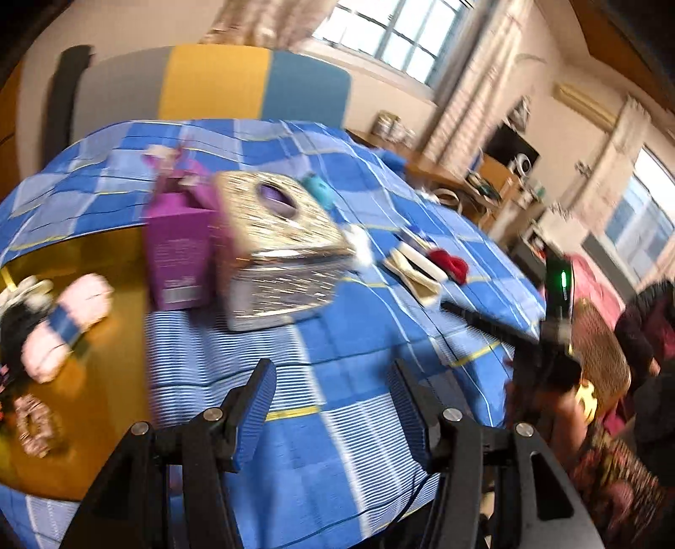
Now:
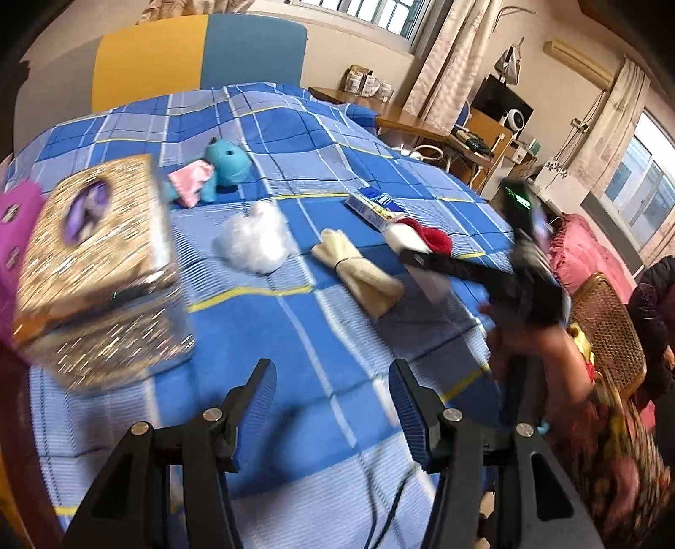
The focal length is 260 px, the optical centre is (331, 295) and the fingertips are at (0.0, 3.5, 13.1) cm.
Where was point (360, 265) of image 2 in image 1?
[415, 273]
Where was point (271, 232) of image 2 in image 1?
[364, 245]
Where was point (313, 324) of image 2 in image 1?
[392, 306]
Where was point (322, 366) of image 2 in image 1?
[402, 327]
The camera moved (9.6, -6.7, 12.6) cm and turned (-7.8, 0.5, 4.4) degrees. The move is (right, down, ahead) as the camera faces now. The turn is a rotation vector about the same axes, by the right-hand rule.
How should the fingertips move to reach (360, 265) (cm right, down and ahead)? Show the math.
In image 1: (415, 273)
Lens distortion: too large to triangulate
Estimated depth ≈ 26.3 cm
Right of the camera = (x - centre x) * depth / focal length = (360 - 331) * 26.3 / 260 = 2.9 cm
Down from the camera = (y - centre y) * depth / focal length = (265 - 295) * 26.3 / 260 = -3.0 cm
Offset = (right, down, depth) - fingertips = (2.9, -3.0, 26.3) - (0.0, 3.5, 13.1) = (2.9, -6.5, 13.2) cm
Is that point where the fingertips would close? no
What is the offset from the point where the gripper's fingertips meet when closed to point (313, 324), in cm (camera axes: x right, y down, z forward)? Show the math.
In image 1: (392, 306)
Lens distortion: small
Without the rotation = (392, 306) rotated by (7.8, -0.5, -4.4) degrees = (389, 266)
Shift in x = 389 - 313 = 76 px
Pixels from centre = 389 - 331 = 58 px
Depth = (focal length * move right - pixels from centre * move ahead) / shift = (260 * 9.6 - 58 * 12.6) / 76 = (2496 - 730.8) / 76 = 1765.2 / 76 = 23.2 cm
Right of the camera = (x - centre x) * depth / focal length = (313 - 331) * 23.2 / 260 = -1.6 cm
Down from the camera = (y - centre y) * depth / focal length = (324 - 295) * 23.2 / 260 = 2.6 cm
Offset = (right, down, depth) - fingertips = (-1.6, 2.6, 23.2) - (0.0, 3.5, 13.1) = (-1.6, -0.9, 10.1) cm
Is that point where the fingertips would close? no
